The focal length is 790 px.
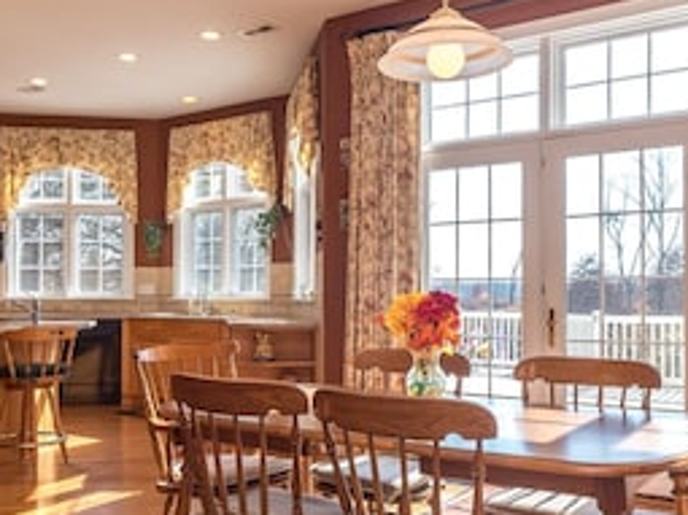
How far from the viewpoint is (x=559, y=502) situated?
356cm

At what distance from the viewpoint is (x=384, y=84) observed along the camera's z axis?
5.05 metres

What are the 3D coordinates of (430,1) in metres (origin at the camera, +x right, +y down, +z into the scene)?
(0.54, -1.60, 4.98)

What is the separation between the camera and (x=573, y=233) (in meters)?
4.48

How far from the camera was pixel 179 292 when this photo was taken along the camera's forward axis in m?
8.22

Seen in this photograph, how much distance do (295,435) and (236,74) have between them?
5.29m

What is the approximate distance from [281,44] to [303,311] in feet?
7.97

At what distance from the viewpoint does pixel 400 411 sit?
1.81 metres

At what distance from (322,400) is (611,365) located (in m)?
1.47

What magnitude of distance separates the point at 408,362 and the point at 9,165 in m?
6.41

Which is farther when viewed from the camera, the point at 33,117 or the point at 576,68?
the point at 33,117

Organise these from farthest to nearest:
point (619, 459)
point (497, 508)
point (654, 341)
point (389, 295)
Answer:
point (389, 295)
point (654, 341)
point (497, 508)
point (619, 459)

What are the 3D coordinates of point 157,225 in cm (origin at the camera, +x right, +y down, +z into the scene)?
(-195, -33, 824)

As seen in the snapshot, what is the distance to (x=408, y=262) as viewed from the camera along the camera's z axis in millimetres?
4898

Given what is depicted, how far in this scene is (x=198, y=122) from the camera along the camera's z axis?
8.13m

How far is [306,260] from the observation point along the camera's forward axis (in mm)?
7248

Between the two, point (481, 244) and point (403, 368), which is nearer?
point (403, 368)

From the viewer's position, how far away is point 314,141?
5.73m

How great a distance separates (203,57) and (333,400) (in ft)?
16.4

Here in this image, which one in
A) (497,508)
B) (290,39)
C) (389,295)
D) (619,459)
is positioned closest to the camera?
(619,459)

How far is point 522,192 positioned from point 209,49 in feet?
9.39

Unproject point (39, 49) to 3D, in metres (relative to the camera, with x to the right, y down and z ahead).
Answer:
(-2.37, -1.60, 6.15)

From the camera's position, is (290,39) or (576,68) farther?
(290,39)
